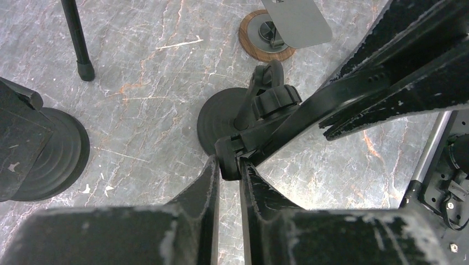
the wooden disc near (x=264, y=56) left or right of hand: right
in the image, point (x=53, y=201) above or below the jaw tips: below
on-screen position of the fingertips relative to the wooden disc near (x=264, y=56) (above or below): below
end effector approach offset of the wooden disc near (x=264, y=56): 0.24 meters
